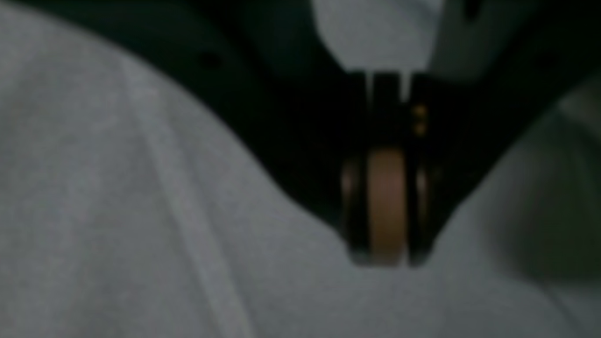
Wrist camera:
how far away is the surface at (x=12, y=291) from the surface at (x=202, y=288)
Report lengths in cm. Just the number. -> 6.0
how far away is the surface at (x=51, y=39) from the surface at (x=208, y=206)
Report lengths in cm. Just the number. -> 7.0
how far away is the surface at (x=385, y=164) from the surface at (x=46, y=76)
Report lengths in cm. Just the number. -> 12.7
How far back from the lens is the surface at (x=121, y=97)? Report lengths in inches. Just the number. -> 6.6
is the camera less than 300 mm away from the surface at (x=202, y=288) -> Yes.
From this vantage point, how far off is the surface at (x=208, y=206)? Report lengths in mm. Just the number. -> 170
